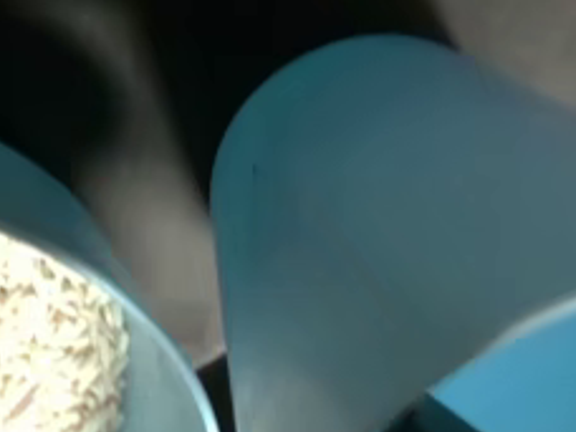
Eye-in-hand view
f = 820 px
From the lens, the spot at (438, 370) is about 75 mm away.
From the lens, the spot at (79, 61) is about 134 mm away.
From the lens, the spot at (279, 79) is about 143 mm away.
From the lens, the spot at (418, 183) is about 99 mm away.
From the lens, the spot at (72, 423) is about 164 mm away.
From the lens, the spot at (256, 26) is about 140 mm away.
